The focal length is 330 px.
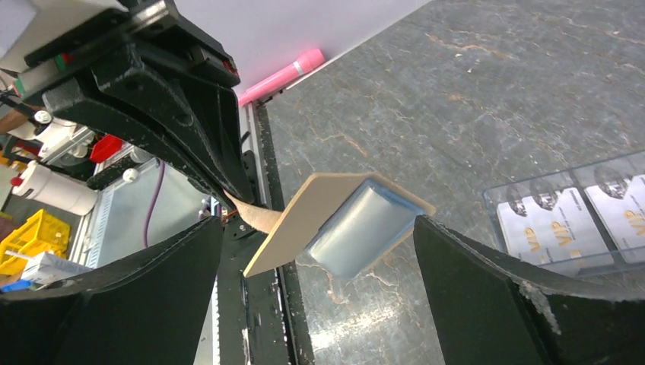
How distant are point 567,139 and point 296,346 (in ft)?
1.45

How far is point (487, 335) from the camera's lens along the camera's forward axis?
85mm

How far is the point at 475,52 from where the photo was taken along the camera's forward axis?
55.0 cm

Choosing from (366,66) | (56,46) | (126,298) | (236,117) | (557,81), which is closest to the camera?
(126,298)

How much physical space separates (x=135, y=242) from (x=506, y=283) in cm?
80.3

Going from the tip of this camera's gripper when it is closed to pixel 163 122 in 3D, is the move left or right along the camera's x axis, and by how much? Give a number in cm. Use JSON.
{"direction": "left", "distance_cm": 8.1}

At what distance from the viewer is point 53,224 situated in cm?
250.5

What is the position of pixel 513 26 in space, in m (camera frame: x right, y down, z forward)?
(0.319, -0.259, 0.538)

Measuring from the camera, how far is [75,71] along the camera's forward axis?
14.0 cm

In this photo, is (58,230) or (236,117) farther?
(58,230)

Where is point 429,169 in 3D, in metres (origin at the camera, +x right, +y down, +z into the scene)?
(0.159, -0.021, 0.480)

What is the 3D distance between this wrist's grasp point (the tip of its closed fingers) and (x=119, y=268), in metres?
0.08

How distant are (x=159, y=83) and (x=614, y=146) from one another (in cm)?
47.6

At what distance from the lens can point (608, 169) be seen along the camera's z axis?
1.185ft

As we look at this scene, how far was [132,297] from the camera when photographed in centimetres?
7.8

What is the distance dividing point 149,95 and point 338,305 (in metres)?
0.37

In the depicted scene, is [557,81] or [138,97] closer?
[138,97]

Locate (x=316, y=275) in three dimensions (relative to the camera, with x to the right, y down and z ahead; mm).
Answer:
(-6, 134, 480)

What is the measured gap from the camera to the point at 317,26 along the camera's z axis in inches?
28.90

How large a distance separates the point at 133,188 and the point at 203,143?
0.79 m

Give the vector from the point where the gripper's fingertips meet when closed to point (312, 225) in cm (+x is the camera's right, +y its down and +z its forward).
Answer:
(-0.5, 1.3, 8.6)

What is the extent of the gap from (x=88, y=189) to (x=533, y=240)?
1045 mm

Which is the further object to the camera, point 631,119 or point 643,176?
point 631,119

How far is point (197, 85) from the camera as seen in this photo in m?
0.19

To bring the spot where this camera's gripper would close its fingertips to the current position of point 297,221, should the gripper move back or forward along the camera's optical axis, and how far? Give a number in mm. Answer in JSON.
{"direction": "forward", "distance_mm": 74}

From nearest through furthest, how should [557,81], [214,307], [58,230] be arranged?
[557,81], [214,307], [58,230]

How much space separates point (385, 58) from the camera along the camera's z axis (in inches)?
25.68
